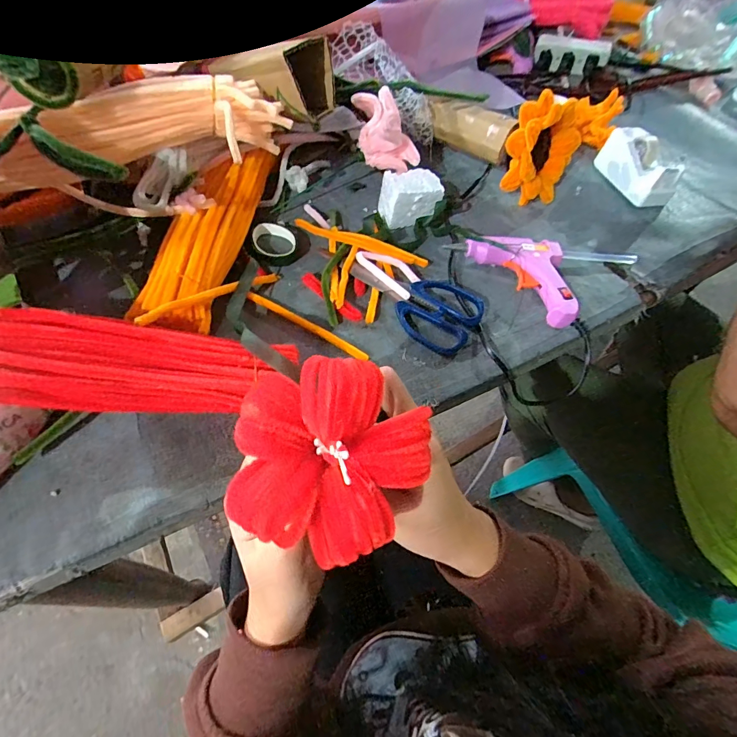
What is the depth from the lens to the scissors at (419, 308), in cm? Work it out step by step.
Edges: (356, 266), (479, 327)
Real size across the view ≈ 13.7 cm
Size in the image = sqrt((479 - 356)^2 + (327 - 266)^2) = 137 px
Focal length ≈ 400 px
Distance from the camera = focal length * real size / size in the image = 400 * 13.7 / 137 = 40.0 cm
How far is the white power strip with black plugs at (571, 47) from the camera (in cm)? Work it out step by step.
Edges: (534, 48), (609, 59)
Real size across the view ≈ 12.0 cm
Size in the image = sqrt((609 - 534)^2 + (59 - 48)^2) = 76 px
Distance from the camera = focal length * real size / size in the image = 400 * 12.0 / 76 = 63.2 cm
